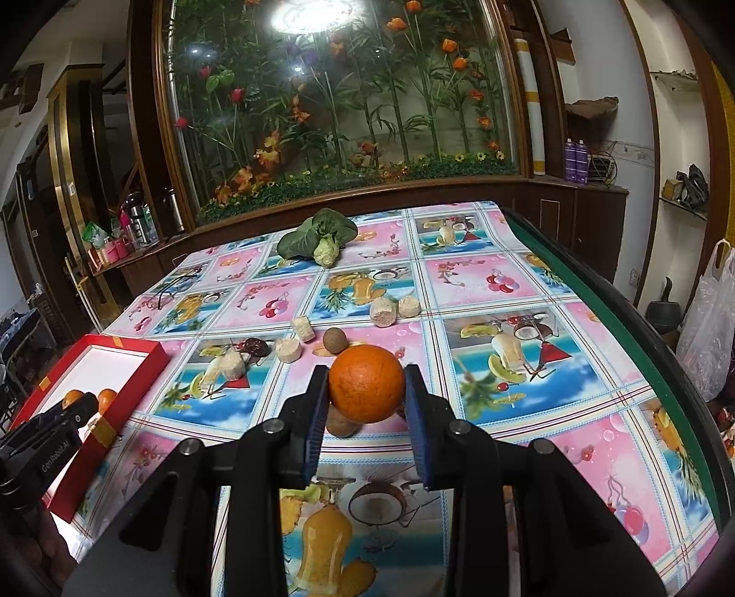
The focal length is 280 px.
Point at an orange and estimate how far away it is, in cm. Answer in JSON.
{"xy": [366, 376], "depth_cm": 10.0}
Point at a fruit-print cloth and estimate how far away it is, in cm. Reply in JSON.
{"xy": [537, 368], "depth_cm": 19.6}
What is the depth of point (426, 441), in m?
0.07
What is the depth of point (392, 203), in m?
1.21
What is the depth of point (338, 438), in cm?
18.0
